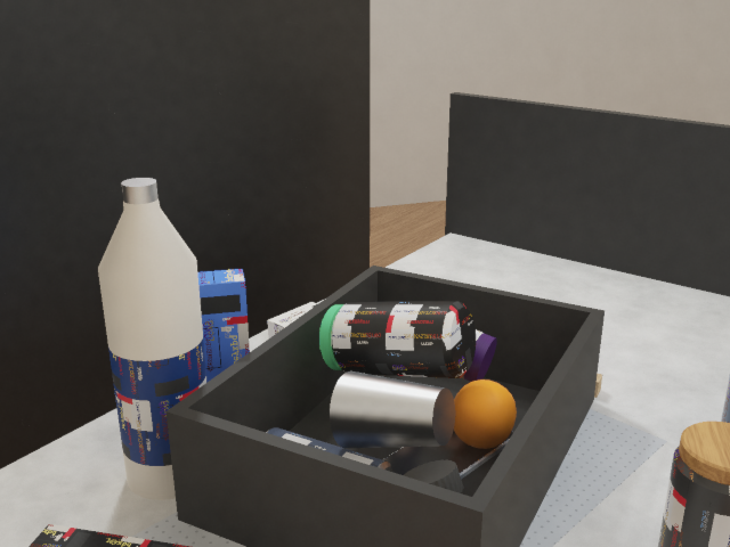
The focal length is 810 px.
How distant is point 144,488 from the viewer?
79.8 cm

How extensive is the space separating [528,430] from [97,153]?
70.8cm

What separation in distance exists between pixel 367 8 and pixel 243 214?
0.468 metres

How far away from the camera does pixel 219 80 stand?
48.96 inches

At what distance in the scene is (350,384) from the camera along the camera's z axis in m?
0.773

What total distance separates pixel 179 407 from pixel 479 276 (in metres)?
0.706

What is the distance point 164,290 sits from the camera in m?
0.721

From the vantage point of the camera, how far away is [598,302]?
123.3 centimetres

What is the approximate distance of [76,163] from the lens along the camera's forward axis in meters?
1.074

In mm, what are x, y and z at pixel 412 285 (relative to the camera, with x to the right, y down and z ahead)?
(60, 15, 1018)

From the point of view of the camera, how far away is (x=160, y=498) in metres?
0.799

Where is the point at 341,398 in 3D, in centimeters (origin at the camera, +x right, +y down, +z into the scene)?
(-2.2, 11.8, 76.6)

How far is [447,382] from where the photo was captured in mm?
1004

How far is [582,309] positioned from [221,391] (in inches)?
16.56

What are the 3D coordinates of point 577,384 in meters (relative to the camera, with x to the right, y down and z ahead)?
(0.225, 0.118, 0.851)

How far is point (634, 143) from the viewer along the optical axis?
1.266m

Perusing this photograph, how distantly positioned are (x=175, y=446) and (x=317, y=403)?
0.811 feet

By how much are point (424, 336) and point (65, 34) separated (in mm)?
608
